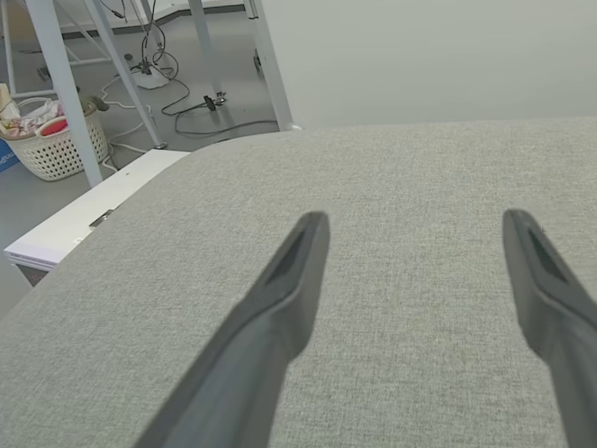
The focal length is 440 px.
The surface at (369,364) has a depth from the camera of 22.3 centimeters.
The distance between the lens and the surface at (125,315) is 31.0 centimeters.
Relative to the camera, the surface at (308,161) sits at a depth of 41.2 centimeters.
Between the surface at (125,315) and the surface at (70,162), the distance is 130.3 centimeters.
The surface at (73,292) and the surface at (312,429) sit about 22.0 centimeters from each other.
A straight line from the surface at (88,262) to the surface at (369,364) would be 25.4 centimeters long.
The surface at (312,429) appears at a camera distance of 20.9 centimeters.
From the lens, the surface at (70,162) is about 146.1 centimeters away.
